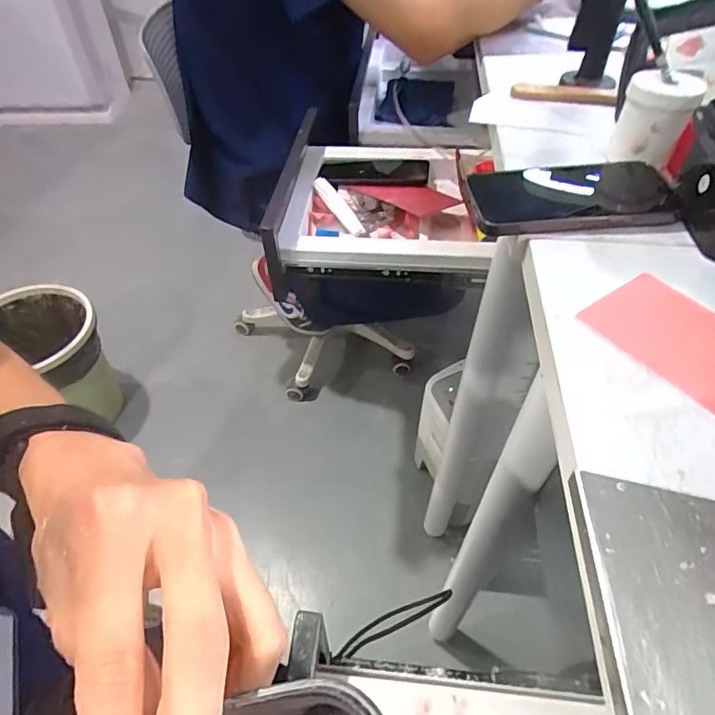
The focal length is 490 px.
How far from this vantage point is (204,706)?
13.2 centimetres

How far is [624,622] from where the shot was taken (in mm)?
199

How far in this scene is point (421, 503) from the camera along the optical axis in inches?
44.35

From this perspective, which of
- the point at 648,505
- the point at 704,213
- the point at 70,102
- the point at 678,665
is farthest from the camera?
the point at 70,102

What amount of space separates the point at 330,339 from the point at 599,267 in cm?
107.5

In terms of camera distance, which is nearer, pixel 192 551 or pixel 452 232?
pixel 192 551

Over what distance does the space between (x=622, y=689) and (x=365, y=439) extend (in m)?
1.06

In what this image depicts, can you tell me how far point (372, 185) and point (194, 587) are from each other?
2.073ft

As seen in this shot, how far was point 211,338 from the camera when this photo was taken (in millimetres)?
1556

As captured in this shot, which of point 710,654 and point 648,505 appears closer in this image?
point 710,654

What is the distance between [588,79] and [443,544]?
0.87 metres

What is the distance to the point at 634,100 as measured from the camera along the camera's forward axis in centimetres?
40.1

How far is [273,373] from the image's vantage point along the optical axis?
1376 millimetres

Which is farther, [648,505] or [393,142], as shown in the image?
[393,142]

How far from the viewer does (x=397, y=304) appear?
41.33 inches

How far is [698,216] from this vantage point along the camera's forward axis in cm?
37.2

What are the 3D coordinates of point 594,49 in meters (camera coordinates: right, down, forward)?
(0.259, -0.337, 0.535)

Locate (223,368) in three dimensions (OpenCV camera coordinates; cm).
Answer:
(-40.5, 3.4, 148.5)

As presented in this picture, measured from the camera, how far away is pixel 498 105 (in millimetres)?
531

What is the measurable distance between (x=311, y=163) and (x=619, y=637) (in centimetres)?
69.7

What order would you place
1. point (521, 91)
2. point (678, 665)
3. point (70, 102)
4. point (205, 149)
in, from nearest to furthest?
point (678, 665), point (521, 91), point (205, 149), point (70, 102)

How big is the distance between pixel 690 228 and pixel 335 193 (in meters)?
0.45

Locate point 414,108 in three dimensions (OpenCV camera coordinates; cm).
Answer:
(10.5, -45.4, 89.3)
